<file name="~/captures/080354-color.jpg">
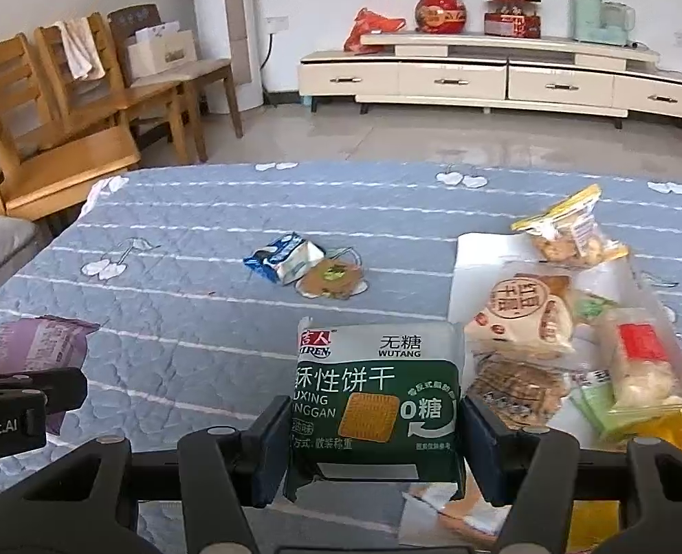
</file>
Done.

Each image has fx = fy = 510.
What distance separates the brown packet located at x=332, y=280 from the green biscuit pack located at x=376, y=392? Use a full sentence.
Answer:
Taking depth into account, the brown packet located at x=332, y=280 and the green biscuit pack located at x=376, y=392 are 33.6 centimetres apart.
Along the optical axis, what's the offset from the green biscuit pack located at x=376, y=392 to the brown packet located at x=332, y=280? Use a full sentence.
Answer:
Compared with the green biscuit pack located at x=376, y=392, the brown packet located at x=332, y=280 is farther from the lens by 33.5 centimetres.
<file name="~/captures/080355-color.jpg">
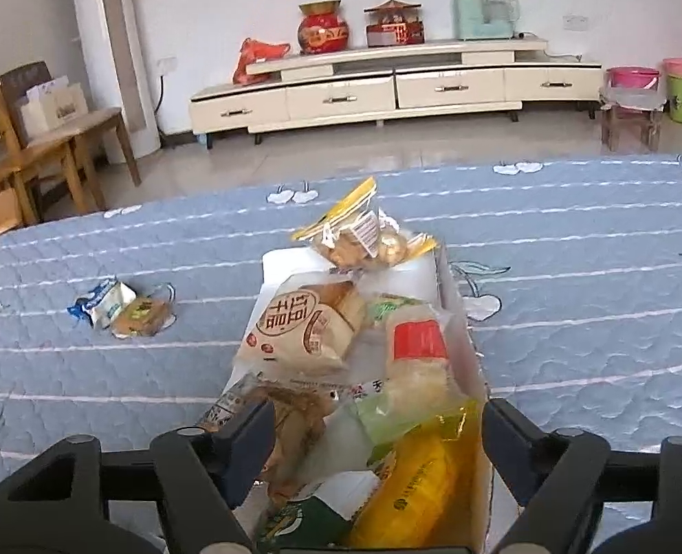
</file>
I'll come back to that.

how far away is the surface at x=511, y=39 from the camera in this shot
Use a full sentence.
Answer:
The surface at x=511, y=39 sits 240.7 centimetres from the camera.
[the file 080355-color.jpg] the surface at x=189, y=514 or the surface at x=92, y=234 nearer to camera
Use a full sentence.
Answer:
When the surface at x=189, y=514 and the surface at x=92, y=234 are compared by distance to the camera, the closer is the surface at x=189, y=514.
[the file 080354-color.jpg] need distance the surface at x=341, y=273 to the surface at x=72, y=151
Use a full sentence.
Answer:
The surface at x=341, y=273 and the surface at x=72, y=151 are 109.7 centimetres apart.
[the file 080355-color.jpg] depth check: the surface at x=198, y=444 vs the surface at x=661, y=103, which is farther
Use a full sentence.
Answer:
Between the surface at x=198, y=444 and the surface at x=661, y=103, the one lying at greater depth is the surface at x=661, y=103.
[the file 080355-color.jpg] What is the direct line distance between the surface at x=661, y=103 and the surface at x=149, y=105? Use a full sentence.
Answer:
The 3D distance between the surface at x=661, y=103 and the surface at x=149, y=105 comes to 274.3 centimetres.
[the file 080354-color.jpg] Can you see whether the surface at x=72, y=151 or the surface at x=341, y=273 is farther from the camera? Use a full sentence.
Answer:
Depth comparison of the surface at x=72, y=151 and the surface at x=341, y=273: the farther is the surface at x=72, y=151.
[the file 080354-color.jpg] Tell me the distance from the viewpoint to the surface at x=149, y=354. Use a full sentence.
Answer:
By my estimate, the surface at x=149, y=354 is 40.5 centimetres from the camera.
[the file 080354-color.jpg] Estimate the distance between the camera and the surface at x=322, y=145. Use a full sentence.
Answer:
The surface at x=322, y=145 lies at roughly 233.9 centimetres from the camera.
